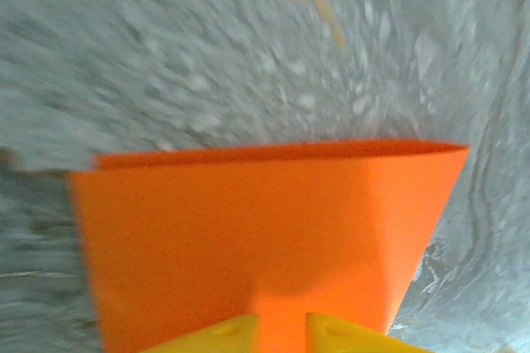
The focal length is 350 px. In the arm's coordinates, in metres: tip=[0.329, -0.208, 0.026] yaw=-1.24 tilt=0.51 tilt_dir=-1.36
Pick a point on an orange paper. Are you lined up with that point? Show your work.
Orange paper: pixel (278, 232)
Going straight down, the gripper lands at: (268, 313)
Error right in the picture: about 0.003 m
Error up in the picture: about 0.027 m
Picture right, in the arm's axes = (cos(yaw), sin(yaw)) = (cos(-1.24), sin(-1.24)) = (0.325, -0.946)
Picture up, in the arm's axes = (-sin(yaw), cos(yaw)) = (0.946, 0.325)
Move = error right * picture right + error up * picture up = 0.003 * (0.325, -0.946) + 0.027 * (0.946, 0.325) = (0.027, 0.006) m
Target = tip + move = (0.329, -0.208) + (0.027, 0.006) = (0.356, -0.202) m
Distance to move = sqrt(0.027^2 + 0.006^2) = 0.028 m
Lined up (within 0.02 m)? 0.028 >= 0.02, so no
